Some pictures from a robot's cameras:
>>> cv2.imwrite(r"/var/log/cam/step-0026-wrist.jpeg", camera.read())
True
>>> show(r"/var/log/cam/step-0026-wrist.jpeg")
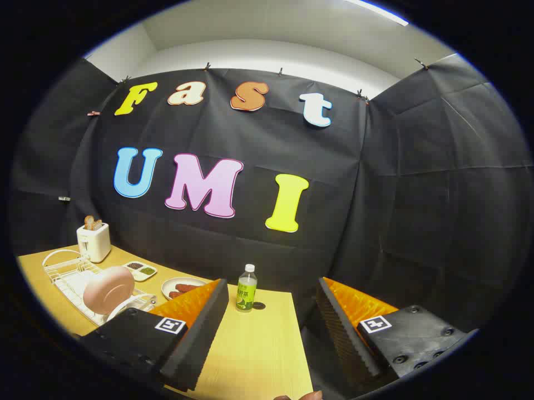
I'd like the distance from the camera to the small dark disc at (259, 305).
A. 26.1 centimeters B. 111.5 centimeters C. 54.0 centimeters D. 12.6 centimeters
C. 54.0 centimeters
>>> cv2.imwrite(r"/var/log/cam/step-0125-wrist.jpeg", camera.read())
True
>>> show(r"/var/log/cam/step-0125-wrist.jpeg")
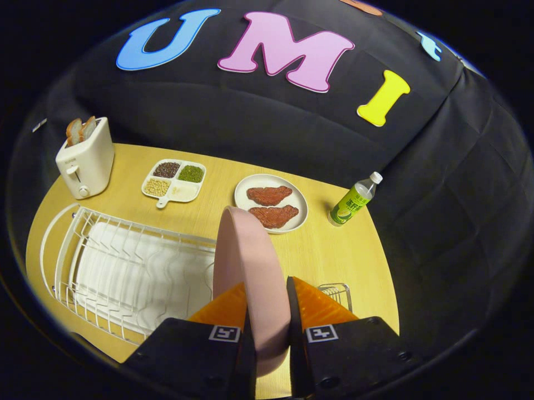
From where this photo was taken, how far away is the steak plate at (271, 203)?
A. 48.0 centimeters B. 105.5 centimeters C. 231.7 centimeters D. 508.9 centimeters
A. 48.0 centimeters
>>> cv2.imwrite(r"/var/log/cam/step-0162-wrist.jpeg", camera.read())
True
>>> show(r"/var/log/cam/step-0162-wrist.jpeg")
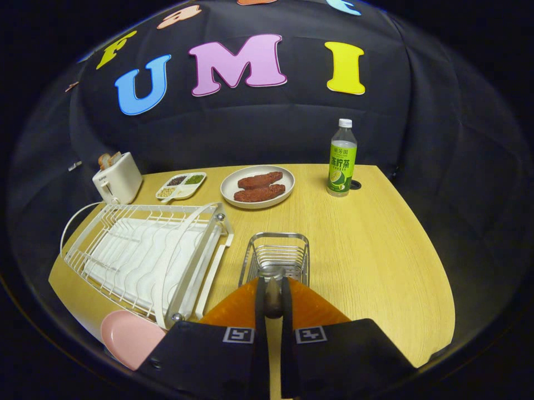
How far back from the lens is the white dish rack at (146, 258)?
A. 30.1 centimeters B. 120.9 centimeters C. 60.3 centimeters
A. 30.1 centimeters
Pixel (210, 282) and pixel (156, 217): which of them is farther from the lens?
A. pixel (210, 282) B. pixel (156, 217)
B. pixel (156, 217)
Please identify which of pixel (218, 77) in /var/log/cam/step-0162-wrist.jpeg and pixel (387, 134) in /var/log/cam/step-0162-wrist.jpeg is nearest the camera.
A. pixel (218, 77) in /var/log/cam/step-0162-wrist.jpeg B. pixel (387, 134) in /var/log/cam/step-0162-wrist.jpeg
A. pixel (218, 77) in /var/log/cam/step-0162-wrist.jpeg
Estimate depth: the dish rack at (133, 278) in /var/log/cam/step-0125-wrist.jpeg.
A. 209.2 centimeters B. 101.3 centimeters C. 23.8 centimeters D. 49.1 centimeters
C. 23.8 centimeters
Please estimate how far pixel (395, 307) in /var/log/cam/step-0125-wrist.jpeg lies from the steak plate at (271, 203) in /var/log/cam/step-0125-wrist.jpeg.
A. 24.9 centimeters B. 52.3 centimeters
B. 52.3 centimeters
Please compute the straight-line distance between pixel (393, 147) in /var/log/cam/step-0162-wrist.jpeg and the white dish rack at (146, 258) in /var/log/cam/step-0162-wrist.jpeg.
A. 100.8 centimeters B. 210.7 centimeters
A. 100.8 centimeters
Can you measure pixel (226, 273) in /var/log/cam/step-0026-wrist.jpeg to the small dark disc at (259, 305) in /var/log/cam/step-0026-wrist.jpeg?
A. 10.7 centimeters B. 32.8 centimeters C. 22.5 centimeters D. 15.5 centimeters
B. 32.8 centimeters
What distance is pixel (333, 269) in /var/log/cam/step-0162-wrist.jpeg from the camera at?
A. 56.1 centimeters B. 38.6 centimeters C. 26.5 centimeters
C. 26.5 centimeters
